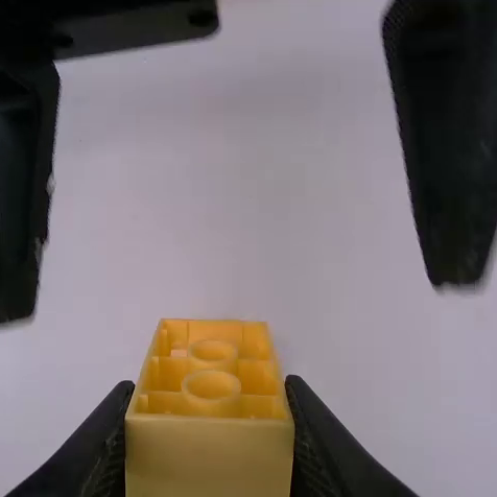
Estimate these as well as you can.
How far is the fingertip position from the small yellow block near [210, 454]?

21 mm

